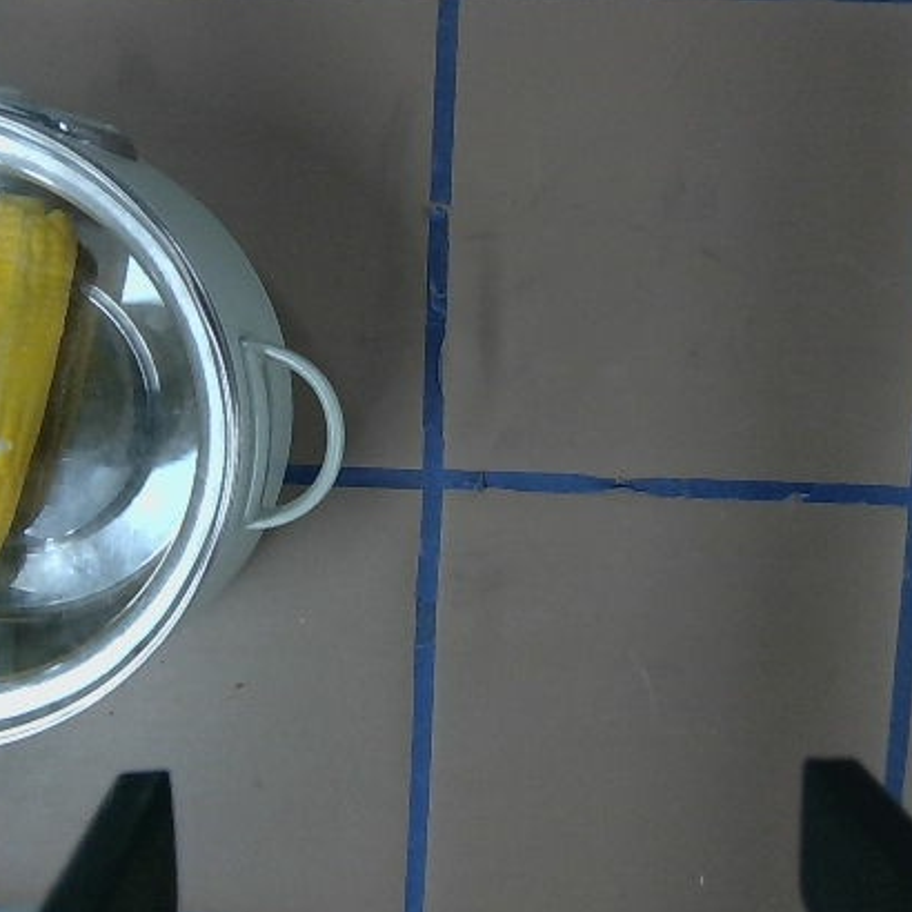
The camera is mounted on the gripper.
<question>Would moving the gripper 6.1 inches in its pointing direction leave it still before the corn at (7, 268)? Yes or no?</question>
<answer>Yes.</answer>
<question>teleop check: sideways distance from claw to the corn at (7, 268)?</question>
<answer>171 millimetres left.</answer>
